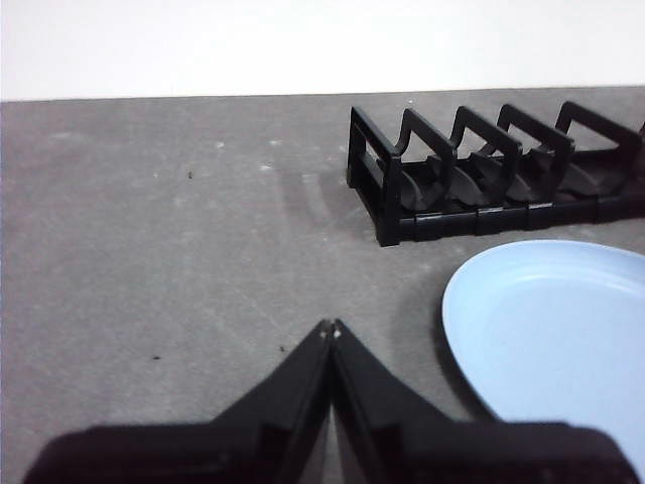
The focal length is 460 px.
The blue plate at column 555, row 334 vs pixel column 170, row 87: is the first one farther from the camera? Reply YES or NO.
NO.
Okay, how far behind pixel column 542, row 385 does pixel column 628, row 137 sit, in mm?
Along the optical axis, pixel column 628, row 137 is offset behind pixel column 542, row 385 by 138 mm.
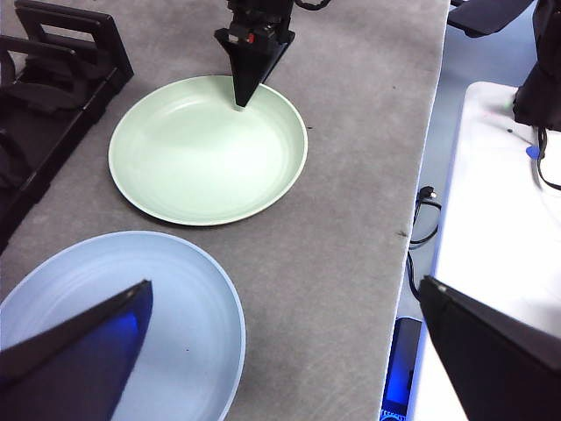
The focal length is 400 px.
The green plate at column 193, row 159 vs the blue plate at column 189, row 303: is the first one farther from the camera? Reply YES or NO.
YES.
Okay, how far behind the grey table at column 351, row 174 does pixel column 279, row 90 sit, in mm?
Along the optical axis, pixel column 279, row 90 is offset behind the grey table at column 351, row 174 by 64 mm.
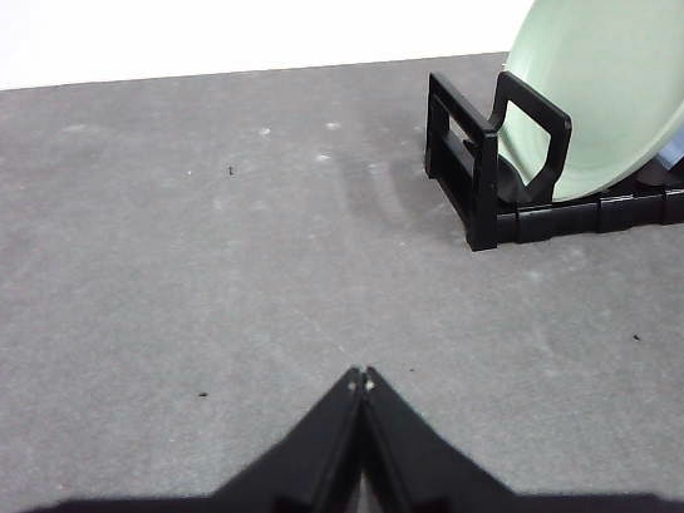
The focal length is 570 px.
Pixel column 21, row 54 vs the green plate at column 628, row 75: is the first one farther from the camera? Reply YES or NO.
YES.
